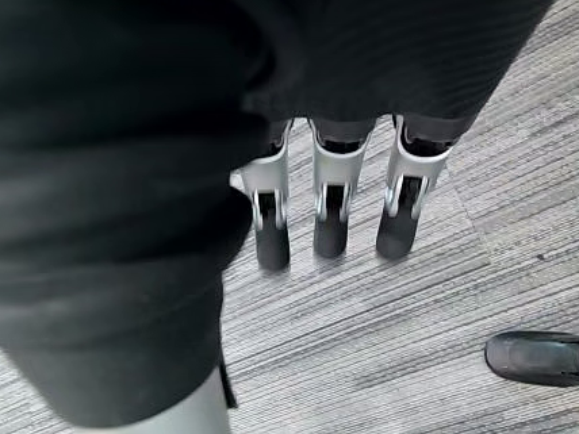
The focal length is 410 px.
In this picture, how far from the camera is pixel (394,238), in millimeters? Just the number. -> 168
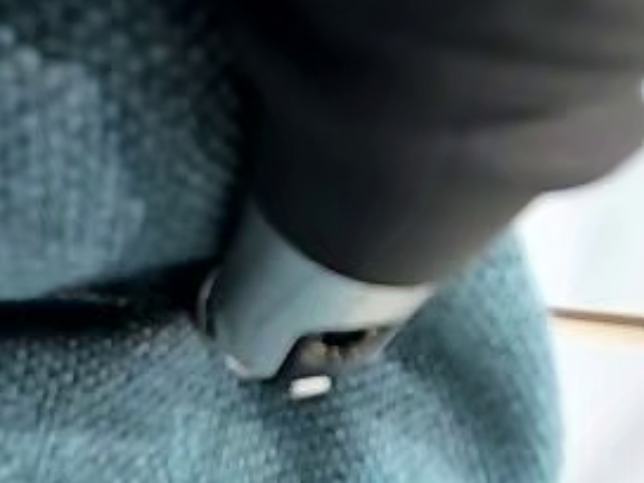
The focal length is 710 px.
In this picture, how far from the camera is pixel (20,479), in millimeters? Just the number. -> 84
